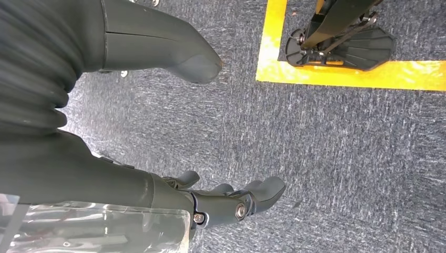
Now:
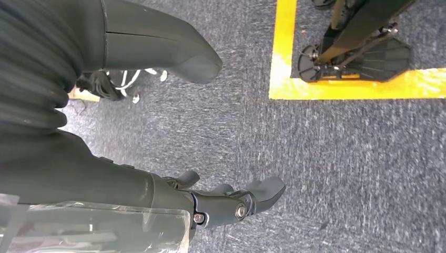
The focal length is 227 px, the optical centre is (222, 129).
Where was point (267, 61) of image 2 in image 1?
[256, 42]
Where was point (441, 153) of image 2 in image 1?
[408, 142]
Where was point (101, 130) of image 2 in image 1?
[88, 103]
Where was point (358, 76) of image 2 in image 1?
[342, 63]
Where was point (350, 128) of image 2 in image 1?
[330, 113]
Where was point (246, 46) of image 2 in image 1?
[237, 25]
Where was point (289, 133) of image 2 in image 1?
[272, 115]
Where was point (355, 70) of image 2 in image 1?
[340, 57]
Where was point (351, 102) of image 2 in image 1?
[333, 88]
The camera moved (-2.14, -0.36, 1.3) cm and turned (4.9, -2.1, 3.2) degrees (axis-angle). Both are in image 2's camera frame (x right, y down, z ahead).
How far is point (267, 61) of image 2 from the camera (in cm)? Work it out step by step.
Match in image 1: (256, 42)
Lens distortion: small
Corrected for the turn = (256, 42) rotated by (-4.9, 2.1, -3.2) degrees = (259, 61)
Shift in x = 259 − 267 = -8 px, too small to triangulate
Depth by eye ≈ 70.8 cm
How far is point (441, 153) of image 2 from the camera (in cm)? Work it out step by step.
Match in image 1: (408, 142)
Lens distortion: small
Corrected for the turn = (408, 142) rotated by (-4.9, 2.1, -3.2) degrees = (425, 151)
Shift in x = 425 − 441 = -16 px
Pixels from centre = 425 − 222 = 203 px
Depth = (focal length × move right − pixels from centre × move ahead) ÷ shift = (227 × (-2.14) − 203 × 1.3) ÷ (-16) = (-485.78 − 263.9) ÷ (-16) = -749.68 ÷ (-16) = 46.9 cm
